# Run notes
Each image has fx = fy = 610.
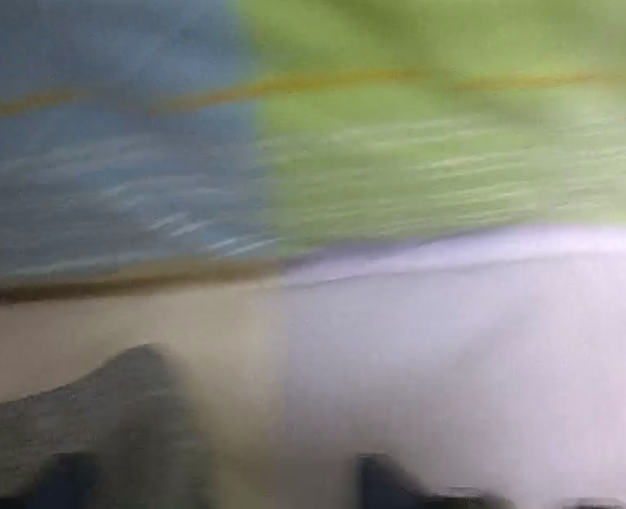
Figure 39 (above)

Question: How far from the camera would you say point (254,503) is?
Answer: 14.6 centimeters

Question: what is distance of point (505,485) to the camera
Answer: 15.3 centimeters

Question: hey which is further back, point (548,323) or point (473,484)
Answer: point (548,323)

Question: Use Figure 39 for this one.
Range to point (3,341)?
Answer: 18.3 centimeters

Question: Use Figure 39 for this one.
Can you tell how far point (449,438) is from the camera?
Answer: 16.4 centimeters

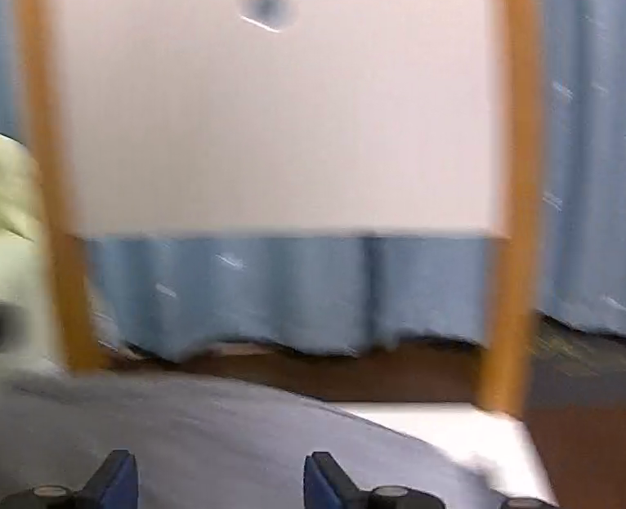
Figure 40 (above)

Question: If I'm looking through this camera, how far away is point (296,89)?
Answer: 40.1 centimeters

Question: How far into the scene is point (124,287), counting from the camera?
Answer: 110.1 centimeters

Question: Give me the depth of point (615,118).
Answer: 108.7 centimeters

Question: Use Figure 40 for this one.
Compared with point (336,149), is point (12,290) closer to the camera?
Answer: no

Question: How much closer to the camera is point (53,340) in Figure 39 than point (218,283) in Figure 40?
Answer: 97.5 centimeters

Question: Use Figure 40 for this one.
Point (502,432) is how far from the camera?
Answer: 37.7 centimeters

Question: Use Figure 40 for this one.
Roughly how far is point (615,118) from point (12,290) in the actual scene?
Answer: 111.0 centimeters

